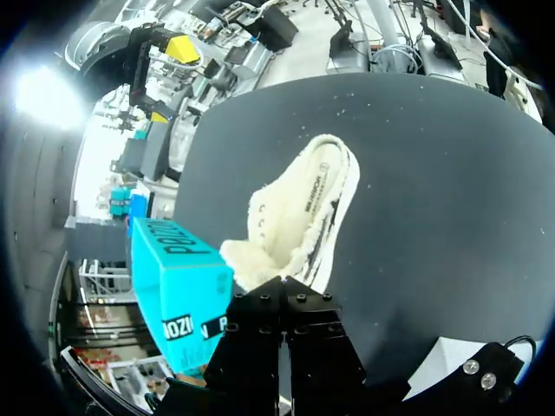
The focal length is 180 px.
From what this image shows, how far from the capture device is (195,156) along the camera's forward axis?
53.6 centimetres

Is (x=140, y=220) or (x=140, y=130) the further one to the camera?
(x=140, y=130)

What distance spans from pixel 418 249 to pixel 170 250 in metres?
0.40

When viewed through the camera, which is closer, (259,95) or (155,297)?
(259,95)

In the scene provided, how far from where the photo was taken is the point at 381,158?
215mm

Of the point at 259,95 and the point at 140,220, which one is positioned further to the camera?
the point at 140,220

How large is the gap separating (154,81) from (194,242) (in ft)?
13.66

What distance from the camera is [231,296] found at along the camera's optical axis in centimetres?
35.4

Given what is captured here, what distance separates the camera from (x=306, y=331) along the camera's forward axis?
0.213 feet

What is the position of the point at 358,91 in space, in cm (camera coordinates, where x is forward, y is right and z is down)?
(23.8, 12.7, -20.4)

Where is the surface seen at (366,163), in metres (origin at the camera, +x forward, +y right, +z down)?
(0.228, 0.115, -0.068)

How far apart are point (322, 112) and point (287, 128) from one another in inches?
2.88

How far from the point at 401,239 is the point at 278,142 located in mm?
262

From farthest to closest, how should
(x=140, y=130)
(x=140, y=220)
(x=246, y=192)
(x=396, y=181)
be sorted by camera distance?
(x=140, y=130) → (x=140, y=220) → (x=246, y=192) → (x=396, y=181)

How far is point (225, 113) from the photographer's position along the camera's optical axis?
1.534ft

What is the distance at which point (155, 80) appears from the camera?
230.1 centimetres

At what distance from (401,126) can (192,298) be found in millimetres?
437

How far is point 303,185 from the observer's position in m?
0.24

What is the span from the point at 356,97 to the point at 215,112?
0.46 meters

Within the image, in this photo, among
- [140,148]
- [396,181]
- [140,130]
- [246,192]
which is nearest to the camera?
[396,181]

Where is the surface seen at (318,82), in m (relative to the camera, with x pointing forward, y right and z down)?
(0.288, 0.070, -0.255)

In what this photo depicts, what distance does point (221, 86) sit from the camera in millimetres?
1784

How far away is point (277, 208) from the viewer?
8.61 inches
